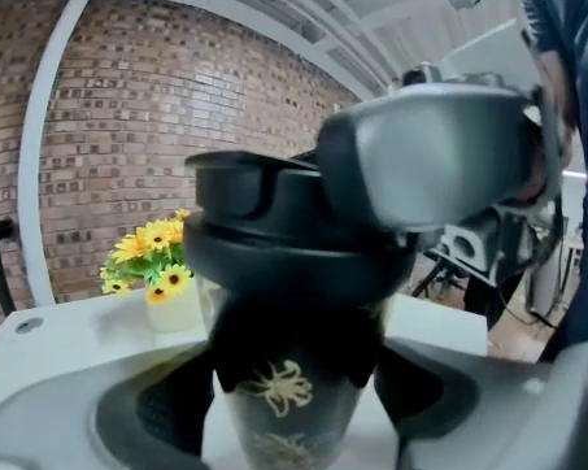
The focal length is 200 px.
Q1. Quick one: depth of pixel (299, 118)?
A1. about 1486 mm

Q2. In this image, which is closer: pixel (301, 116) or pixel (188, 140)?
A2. pixel (188, 140)

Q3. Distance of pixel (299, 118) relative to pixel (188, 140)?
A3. about 928 mm

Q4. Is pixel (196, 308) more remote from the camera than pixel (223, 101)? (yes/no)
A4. no

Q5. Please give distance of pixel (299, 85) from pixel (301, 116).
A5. about 290 mm

